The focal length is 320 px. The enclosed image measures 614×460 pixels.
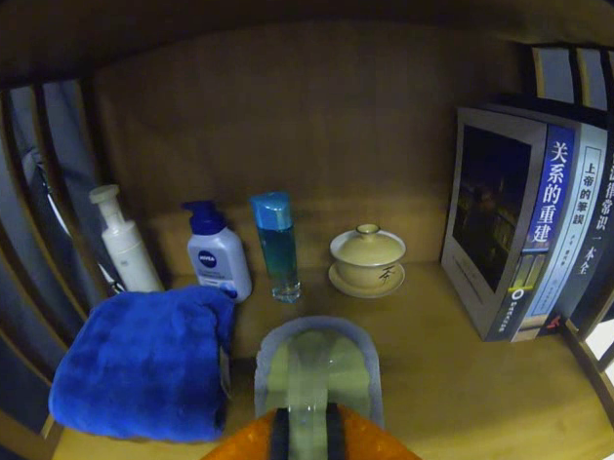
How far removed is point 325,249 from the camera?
44.5 cm

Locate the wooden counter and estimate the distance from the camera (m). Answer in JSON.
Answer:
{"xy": [454, 400], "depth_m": 0.225}

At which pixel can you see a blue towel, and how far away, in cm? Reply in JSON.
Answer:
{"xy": [142, 364], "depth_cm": 22.3}

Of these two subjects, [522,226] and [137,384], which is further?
[522,226]

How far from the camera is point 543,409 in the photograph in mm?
188

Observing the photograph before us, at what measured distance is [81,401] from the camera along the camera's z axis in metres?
0.180

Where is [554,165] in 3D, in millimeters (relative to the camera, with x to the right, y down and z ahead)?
(185, -68, 185)

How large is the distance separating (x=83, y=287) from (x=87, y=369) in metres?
0.134

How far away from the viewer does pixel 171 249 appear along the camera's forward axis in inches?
17.57

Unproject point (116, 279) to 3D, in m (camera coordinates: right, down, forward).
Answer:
(-0.249, 0.063, 0.361)

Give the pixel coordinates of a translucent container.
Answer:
(317, 364)

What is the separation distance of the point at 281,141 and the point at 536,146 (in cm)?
27.2

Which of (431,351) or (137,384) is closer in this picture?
(137,384)

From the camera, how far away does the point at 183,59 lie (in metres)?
0.312

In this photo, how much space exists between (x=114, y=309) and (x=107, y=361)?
82 millimetres

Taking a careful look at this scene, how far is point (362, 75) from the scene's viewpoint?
32.7cm

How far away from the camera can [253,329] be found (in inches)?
13.40

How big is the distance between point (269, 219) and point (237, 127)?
14.3 centimetres

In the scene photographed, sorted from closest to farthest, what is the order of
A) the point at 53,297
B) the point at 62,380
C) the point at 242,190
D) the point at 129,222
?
the point at 62,380, the point at 53,297, the point at 129,222, the point at 242,190

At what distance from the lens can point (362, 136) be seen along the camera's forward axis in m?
0.365
